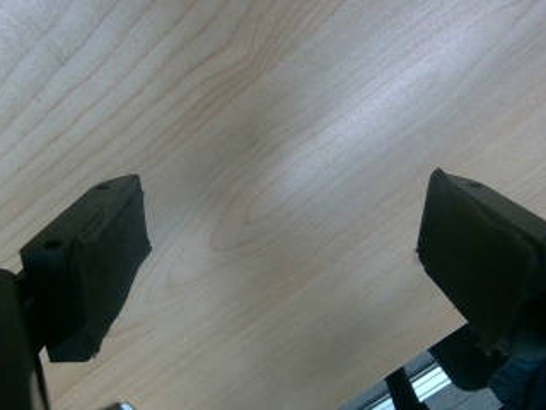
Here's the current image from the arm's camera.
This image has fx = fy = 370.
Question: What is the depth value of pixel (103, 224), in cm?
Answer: 8.1 cm

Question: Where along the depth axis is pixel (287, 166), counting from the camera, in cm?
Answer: 16.9 cm

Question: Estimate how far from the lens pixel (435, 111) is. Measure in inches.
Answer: 6.6 in

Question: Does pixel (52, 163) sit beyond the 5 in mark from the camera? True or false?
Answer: True

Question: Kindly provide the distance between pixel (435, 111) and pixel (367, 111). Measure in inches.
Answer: 1.2 in

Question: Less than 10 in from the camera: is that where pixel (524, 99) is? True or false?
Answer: True

